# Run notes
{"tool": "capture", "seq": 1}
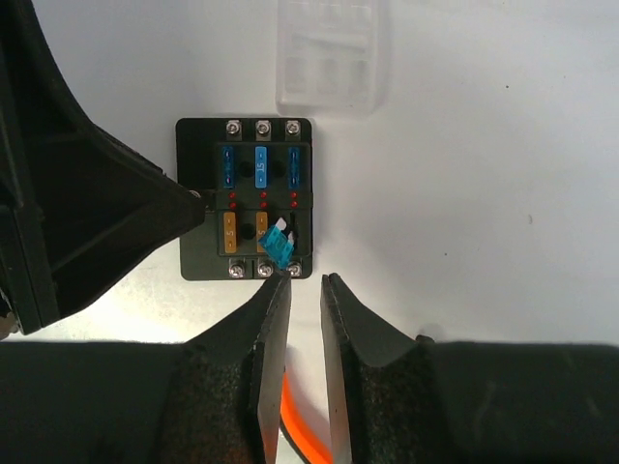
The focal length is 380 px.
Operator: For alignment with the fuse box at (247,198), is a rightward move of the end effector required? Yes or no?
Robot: no
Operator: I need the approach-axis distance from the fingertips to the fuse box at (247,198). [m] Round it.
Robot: 0.05 m
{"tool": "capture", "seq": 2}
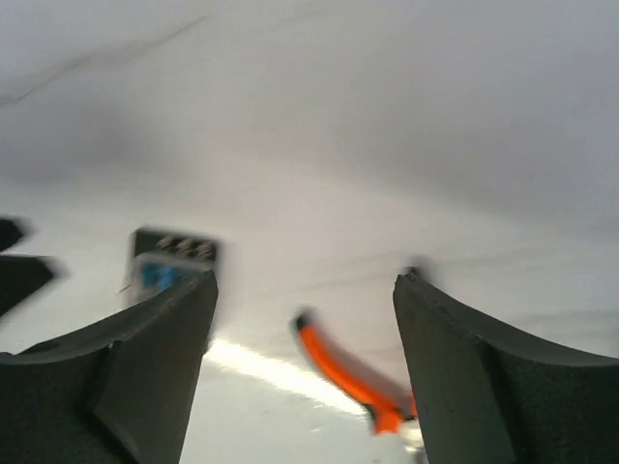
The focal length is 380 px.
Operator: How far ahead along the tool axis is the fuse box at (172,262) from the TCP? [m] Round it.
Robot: 0.09 m
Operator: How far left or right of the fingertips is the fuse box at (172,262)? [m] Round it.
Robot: left: 0.10 m
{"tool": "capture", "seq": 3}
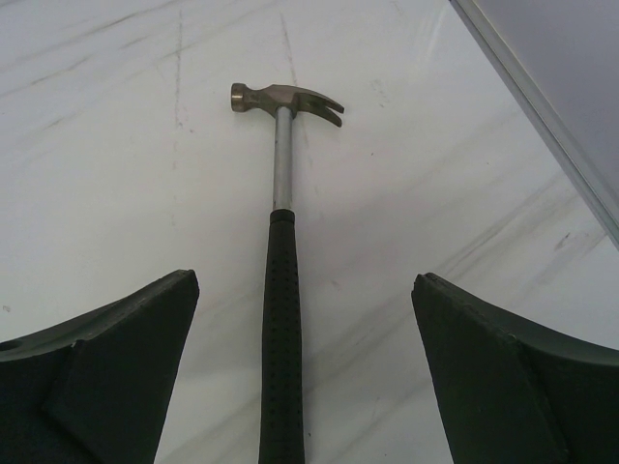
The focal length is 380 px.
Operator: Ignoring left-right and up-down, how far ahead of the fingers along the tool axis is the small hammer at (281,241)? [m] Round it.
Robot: 0.05 m
